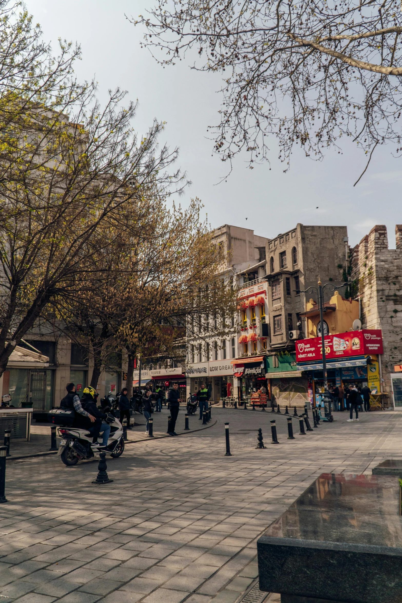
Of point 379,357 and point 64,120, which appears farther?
point 379,357

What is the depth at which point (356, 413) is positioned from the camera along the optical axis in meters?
20.8

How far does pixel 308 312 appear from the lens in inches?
1463

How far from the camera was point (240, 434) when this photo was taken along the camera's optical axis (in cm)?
1656

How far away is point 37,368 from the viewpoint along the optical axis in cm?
1944

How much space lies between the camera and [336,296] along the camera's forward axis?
35156mm

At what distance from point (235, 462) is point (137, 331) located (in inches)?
414

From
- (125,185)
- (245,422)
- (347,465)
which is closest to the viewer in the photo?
(347,465)

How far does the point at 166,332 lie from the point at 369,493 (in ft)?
62.7

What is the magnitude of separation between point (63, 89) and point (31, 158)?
1870mm

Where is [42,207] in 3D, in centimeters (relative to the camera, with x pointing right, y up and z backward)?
(-372, 222, -1030)

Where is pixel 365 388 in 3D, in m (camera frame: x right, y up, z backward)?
(10.10, -5.36, -26.95)

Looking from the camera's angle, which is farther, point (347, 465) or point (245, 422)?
point (245, 422)

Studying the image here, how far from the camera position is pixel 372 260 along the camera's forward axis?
32.1m

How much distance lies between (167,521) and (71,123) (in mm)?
9647

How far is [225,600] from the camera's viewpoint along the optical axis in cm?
336

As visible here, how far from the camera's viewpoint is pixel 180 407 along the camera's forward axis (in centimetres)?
4106

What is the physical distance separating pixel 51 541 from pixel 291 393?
36.9 m

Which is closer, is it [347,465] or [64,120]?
[347,465]

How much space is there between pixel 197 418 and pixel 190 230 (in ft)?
37.5

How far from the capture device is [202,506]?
245 inches

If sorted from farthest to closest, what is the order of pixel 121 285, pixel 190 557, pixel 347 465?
pixel 121 285 > pixel 347 465 > pixel 190 557

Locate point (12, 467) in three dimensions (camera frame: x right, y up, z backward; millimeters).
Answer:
(-4460, -3911, -10344)
